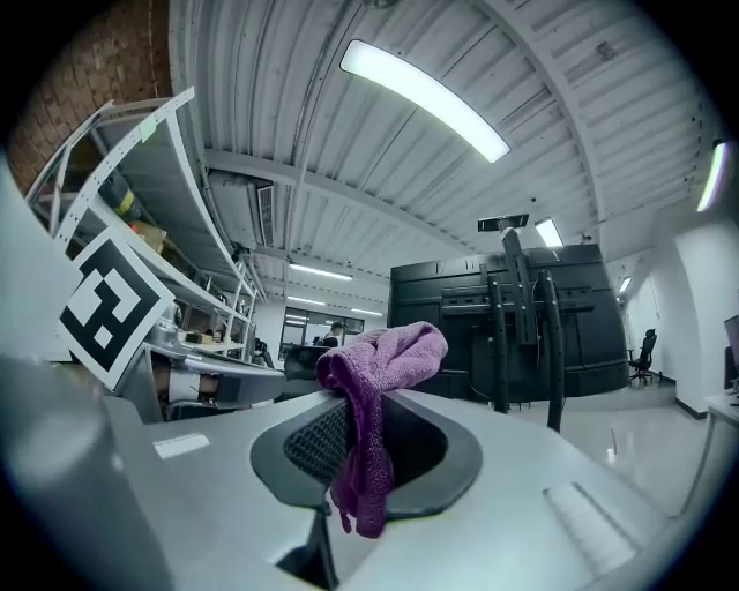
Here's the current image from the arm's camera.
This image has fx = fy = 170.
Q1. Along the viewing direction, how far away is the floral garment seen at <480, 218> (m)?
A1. This image doesn't seem to have a floral garment in it.

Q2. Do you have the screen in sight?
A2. yep

